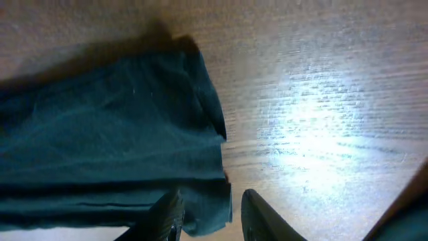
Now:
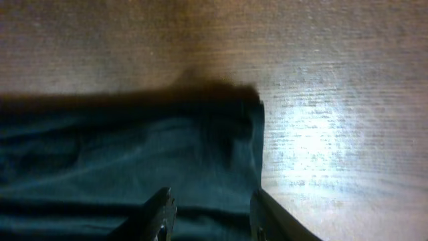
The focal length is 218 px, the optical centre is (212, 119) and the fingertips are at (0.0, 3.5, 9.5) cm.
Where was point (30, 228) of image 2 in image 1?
[36, 208]
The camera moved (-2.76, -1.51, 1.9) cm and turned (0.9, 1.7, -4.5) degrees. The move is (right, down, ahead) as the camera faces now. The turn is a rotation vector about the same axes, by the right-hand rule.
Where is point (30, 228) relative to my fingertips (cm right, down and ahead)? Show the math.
Match in image 1: (36, 208)
Lens distortion: small
With the camera's turn undone = (36, 208) rotated by (-0.9, -1.7, 4.5) degrees = (17, 200)
Parallax in y = 200 - 228 = -28 px
Pixels from centre = 200 - 119 = 81 px
Depth = (focal length * move down - pixels from centre * move ahead) / parallax = (218 * (-1.51) - 81 * 1.9) / (-28) = (-329.18 - 153.9) / (-28) = -483.08 / (-28) = 17.3 cm
Right of the camera ~ -14.6 cm
Down from the camera ~ 8.8 cm
Offset = (right, down, depth) - fingertips = (-14.6, 8.8, 17.3) - (0.0, 3.5, 9.5) = (-14.6, 5.3, 7.8) cm
Would the fingertips close on that exact spot? no
